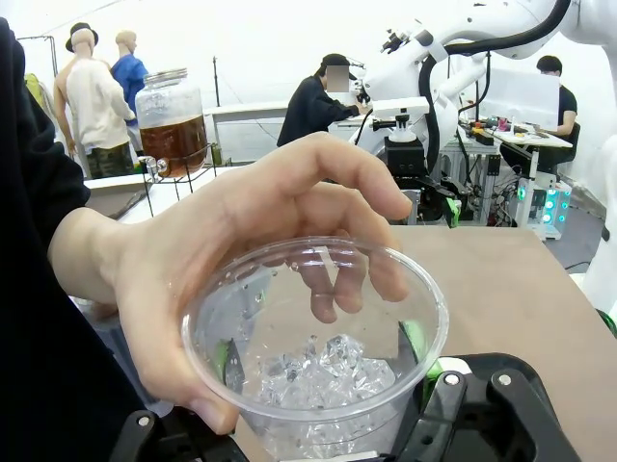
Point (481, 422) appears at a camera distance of 10 centimeters.
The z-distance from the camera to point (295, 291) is 16 centimeters.
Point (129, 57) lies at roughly 191 centimeters from the camera.
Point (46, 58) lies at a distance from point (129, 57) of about 253 centimeters.
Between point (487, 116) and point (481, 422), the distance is 258 centimeters.
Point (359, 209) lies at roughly 18 centimeters from the camera.
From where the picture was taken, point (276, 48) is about 328 centimeters away.
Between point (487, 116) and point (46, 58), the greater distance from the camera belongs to point (46, 58).
